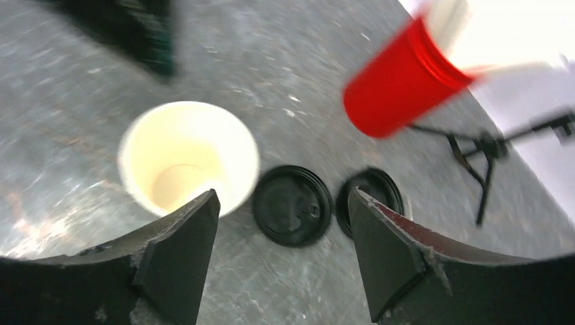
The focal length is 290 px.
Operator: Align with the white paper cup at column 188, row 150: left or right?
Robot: Hmm, left.
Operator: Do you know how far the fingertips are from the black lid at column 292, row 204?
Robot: approx 18.5 centimetres
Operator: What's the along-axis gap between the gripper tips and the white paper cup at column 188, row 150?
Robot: About 8.7 centimetres.
